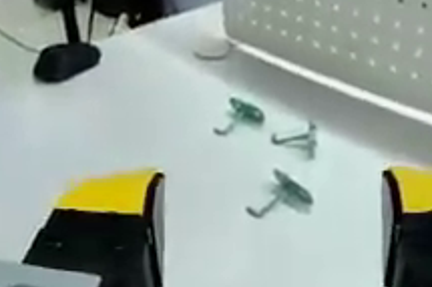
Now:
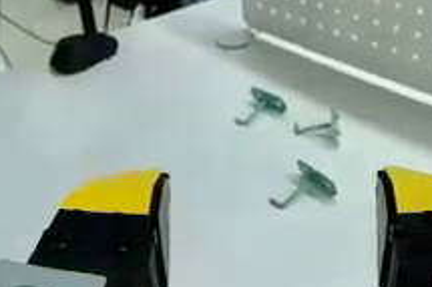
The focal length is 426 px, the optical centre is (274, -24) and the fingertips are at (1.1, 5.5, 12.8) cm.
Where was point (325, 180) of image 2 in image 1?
[301, 190]
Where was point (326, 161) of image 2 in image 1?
[302, 171]
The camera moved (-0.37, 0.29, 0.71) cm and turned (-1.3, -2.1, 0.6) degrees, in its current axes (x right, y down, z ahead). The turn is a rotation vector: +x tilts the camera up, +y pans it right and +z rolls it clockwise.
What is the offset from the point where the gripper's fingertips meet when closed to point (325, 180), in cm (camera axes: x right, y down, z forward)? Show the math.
Match in image 1: (301, 190)
Lens distortion: too large to triangulate
Depth ≈ 30.4 cm
Right of the camera ≈ 4.0 cm
Down from the camera ≈ 15.9 cm
From the fingertips = (right, down, depth) − fingertips = (4.0, 15.9, 30.4) − (1.1, 5.5, 12.8) = (2.9, 10.4, 17.6) cm
If I closed now, would that point be between the fingertips? no
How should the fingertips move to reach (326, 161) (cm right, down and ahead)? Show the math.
Match in image 1: (302, 171)
Lens distortion: too large to triangulate
Depth ≈ 34.5 cm
Right of the camera ≈ 4.6 cm
Down from the camera ≈ 16.2 cm
From the fingertips = (right, down, depth) − fingertips = (4.6, 16.2, 34.5) − (1.1, 5.5, 12.8) = (3.5, 10.7, 21.7) cm
If I closed now, would that point be between the fingertips? no
